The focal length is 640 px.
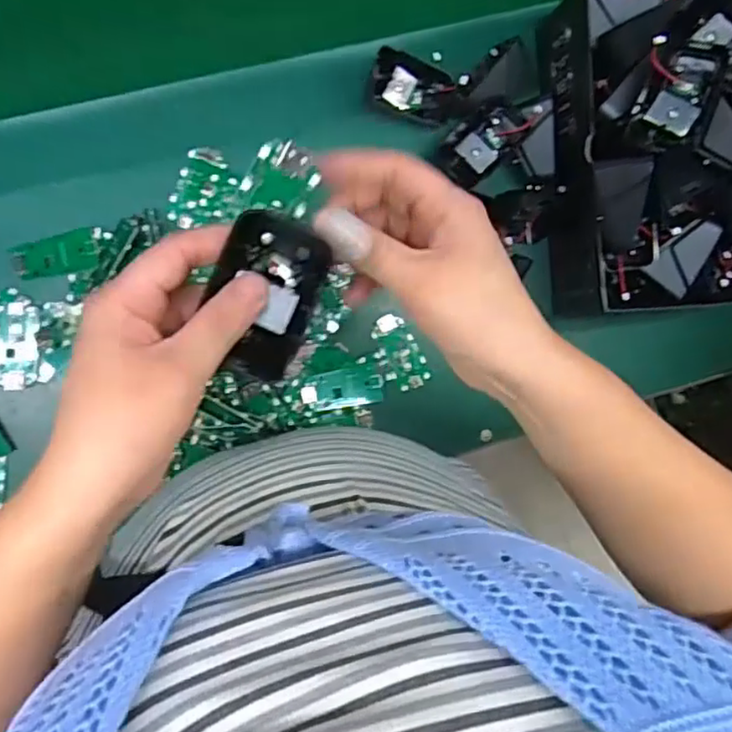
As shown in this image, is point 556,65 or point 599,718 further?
point 556,65

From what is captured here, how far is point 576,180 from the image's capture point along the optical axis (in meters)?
0.500

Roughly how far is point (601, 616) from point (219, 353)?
0.166 metres

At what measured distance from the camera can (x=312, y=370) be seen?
0.520 m

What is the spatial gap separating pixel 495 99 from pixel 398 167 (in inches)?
9.78

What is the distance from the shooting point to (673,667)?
177 millimetres

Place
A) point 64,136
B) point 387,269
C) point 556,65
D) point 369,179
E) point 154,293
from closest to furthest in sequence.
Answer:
point 154,293 → point 387,269 → point 369,179 → point 556,65 → point 64,136

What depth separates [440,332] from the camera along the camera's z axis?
0.285 meters

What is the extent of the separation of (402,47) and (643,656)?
1.507ft

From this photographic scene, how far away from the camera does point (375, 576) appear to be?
23.6 centimetres

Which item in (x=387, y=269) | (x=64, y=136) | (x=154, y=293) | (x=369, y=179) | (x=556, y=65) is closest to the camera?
(x=154, y=293)

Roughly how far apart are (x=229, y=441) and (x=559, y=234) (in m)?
0.317

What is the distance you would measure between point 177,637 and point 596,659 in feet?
0.434

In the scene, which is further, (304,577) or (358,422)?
(358,422)

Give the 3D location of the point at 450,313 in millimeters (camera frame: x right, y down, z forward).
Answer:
(37, -23, 282)

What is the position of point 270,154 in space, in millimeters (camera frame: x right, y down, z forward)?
(-41, -90, 272)

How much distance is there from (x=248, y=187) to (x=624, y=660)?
223mm

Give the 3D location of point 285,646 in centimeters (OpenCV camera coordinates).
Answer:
(-2.6, 9.1, 20.8)

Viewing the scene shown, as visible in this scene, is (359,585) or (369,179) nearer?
(359,585)

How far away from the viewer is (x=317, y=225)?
27.7 centimetres

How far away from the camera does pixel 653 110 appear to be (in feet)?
1.426

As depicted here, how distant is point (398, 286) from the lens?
0.283m

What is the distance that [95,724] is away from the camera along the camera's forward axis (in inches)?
6.98
